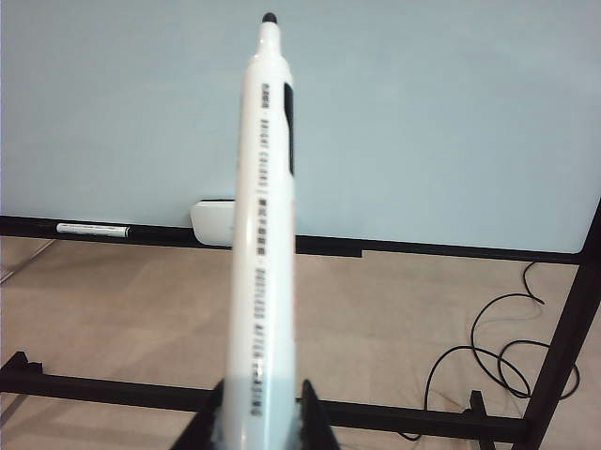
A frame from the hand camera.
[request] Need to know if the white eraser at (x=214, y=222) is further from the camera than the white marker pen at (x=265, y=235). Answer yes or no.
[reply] Yes.
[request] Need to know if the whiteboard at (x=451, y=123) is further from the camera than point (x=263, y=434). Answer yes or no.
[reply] Yes.
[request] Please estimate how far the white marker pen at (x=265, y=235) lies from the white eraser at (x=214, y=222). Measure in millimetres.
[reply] Approximately 483 millimetres.
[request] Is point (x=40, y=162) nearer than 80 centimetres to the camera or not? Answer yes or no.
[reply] Yes.
